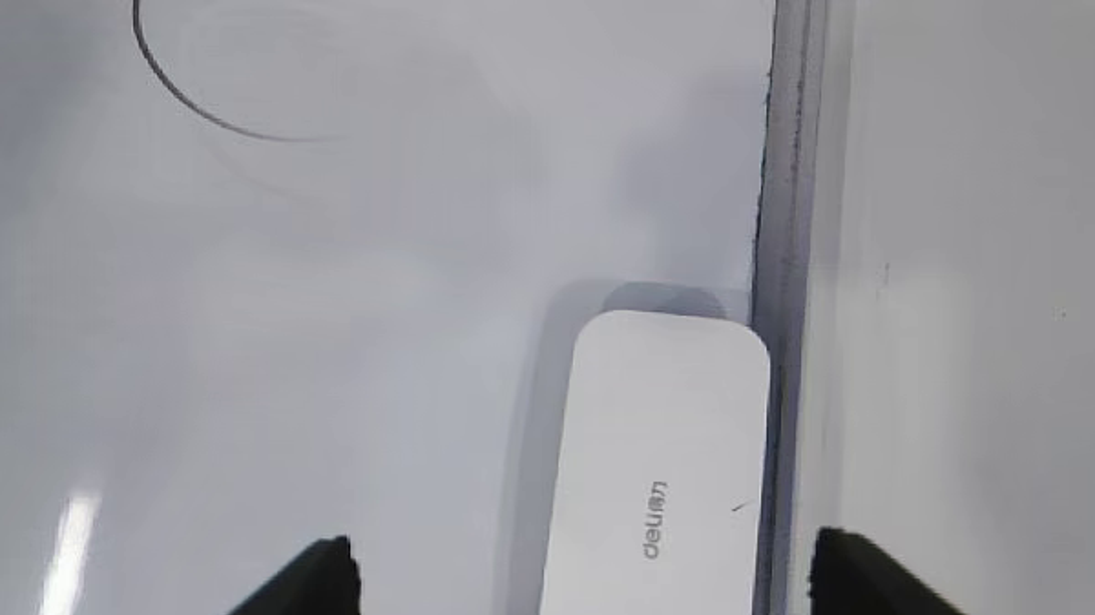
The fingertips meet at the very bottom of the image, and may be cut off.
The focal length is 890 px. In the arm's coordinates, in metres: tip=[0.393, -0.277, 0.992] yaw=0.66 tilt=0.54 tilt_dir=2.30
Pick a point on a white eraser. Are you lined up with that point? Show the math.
White eraser: pixel (652, 530)
Spot straight below the gripper: (592, 546)
Gap right in the picture: about 0.017 m
Gap up in the picture: about 0.004 m
Picture right, in the arm's axes = (cos(yaw), sin(yaw)) = (cos(0.66), sin(0.66)) = (0.790, 0.613)
Picture up, in the arm's axes = (-sin(yaw), cos(yaw)) = (-0.613, 0.790)
Move = gap right * picture right + gap up * picture up = 0.017 * (0.790, 0.613) + 0.004 * (-0.613, 0.790) = (0.011, 0.014) m
Target = tip + move = (0.393, -0.277) + (0.011, 0.014) = (0.404, -0.263) m
Distance to move = sqrt(0.011^2 + 0.014^2) = 0.018 m
Lined up (within 0.02 m)? 0.018 < 0.02, so yes
